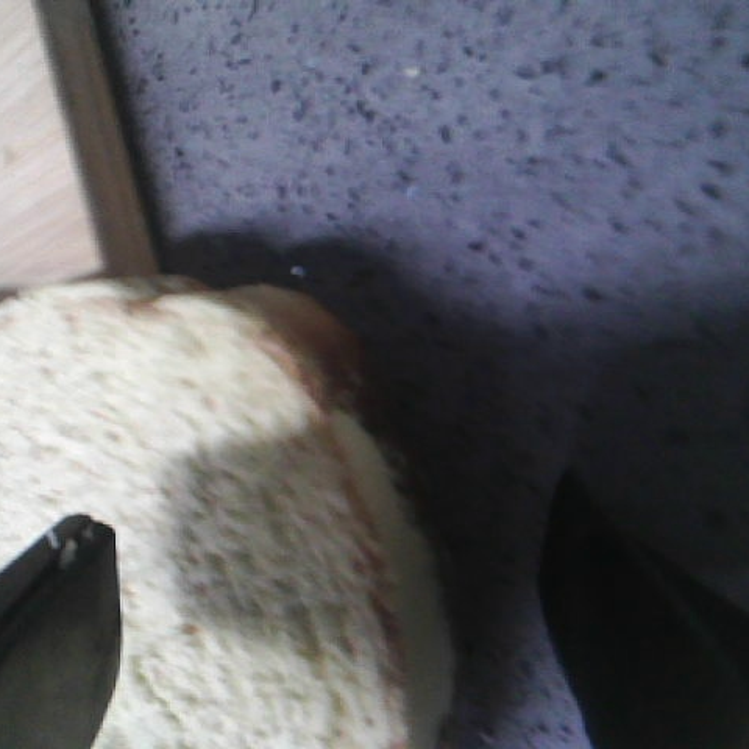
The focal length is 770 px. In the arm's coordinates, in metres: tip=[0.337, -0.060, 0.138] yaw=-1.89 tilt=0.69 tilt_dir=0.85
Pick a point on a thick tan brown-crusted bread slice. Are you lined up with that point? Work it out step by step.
Thick tan brown-crusted bread slice: at (170, 409)
Where the gripper would land if it went straight down: (332, 566)
Gap right in the picture ~ -0.033 m
Gap up in the picture ~ 0.022 m
Picture right, in the arm's axes = (cos(yaw), sin(yaw)) = (cos(-1.89), sin(-1.89)) = (-0.314, -0.949)
Picture up, in the arm's axes = (-sin(yaw), cos(yaw)) = (0.949, -0.314)
Move = gap right * picture right + gap up * picture up = -0.033 * (-0.314, -0.949) + 0.022 * (0.949, -0.314) = (0.031, 0.024) m
New position = tip + move = (0.337, -0.060) + (0.031, 0.024) = (0.368, -0.036) m
Distance to move = sqrt(0.031**2 + 0.024**2) = 0.039 m
Lined up (within 0.02 m)? 0.039 >= 0.02, so no
